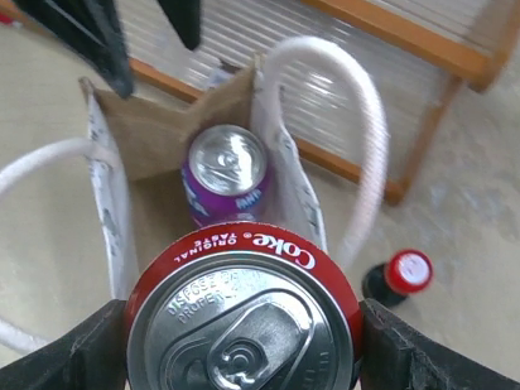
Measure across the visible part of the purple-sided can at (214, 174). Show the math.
Physical size ~ 6.0 cm
Edges: (183, 178), (267, 170)
Size in pixels = sqrt((267 - 183)**2 + (178 - 170)**2) = 84 px
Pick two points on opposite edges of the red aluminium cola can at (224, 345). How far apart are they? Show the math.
Physical size ~ 5.6 cm
Edges: (128, 345), (360, 345)
Size in pixels = 360 - 128 = 232 px
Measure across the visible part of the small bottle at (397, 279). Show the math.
Physical size ~ 2.9 cm
Edges: (387, 263), (407, 295)
Size in pixels = sqrt((407 - 387)**2 + (295 - 263)**2) = 38 px
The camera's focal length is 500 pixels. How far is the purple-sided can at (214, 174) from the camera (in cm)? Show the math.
Distance = focal length * physical size / size in pixels = 500 * 6.0 / 84 = 35.7 cm
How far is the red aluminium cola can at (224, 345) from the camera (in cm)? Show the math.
Distance = focal length * physical size / size in pixels = 500 * 5.6 / 232 = 12.1 cm
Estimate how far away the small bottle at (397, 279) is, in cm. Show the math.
Distance = focal length * physical size / size in pixels = 500 * 2.9 / 38 = 38.2 cm
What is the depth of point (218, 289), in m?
0.117
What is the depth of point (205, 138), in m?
0.355
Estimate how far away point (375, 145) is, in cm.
21.8
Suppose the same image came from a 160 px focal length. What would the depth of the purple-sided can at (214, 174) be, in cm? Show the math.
Distance = focal length * physical size / size in pixels = 160 * 6.0 / 84 = 11.4 cm
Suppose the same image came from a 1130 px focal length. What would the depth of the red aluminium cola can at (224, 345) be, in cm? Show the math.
Distance = focal length * physical size / size in pixels = 1130 * 5.6 / 232 = 27.3 cm
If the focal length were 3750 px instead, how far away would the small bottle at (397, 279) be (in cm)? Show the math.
Distance = focal length * physical size / size in pixels = 3750 * 2.9 / 38 = 286.2 cm
